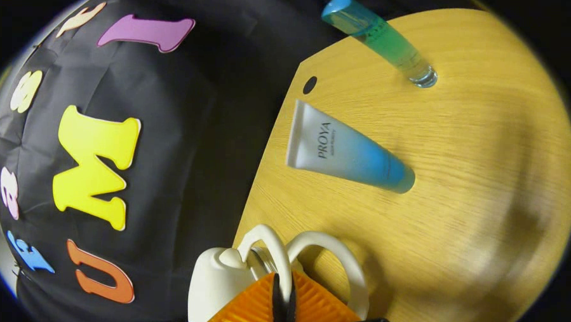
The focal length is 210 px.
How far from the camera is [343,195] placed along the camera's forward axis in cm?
24.5

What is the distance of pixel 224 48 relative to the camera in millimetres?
480

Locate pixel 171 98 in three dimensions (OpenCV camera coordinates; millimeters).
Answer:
(-290, -192, 444)

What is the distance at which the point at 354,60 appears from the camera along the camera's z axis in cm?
34.3

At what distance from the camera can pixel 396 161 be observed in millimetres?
143

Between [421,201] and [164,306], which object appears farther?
[164,306]

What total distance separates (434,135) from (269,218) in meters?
0.350

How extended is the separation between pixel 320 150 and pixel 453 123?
0.146 meters

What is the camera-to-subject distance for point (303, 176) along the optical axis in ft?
1.173

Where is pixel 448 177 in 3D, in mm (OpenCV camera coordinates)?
(139, 10, 132)

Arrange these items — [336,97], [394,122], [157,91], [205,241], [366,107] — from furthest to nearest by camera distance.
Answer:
[205,241]
[157,91]
[336,97]
[366,107]
[394,122]

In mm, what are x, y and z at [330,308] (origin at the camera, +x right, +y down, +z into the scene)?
(24, 85, 77)

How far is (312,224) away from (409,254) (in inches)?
6.29

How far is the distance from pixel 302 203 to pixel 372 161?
21.3cm

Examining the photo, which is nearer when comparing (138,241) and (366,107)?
(366,107)

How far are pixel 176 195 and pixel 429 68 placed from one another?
23.05 inches

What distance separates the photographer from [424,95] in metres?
0.180

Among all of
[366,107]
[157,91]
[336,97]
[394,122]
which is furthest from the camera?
[157,91]

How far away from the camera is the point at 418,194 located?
0.506 feet

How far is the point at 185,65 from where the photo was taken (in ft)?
1.462

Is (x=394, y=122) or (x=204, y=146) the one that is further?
(x=204, y=146)

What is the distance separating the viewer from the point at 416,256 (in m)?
0.126

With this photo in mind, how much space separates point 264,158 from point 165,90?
1.145 feet
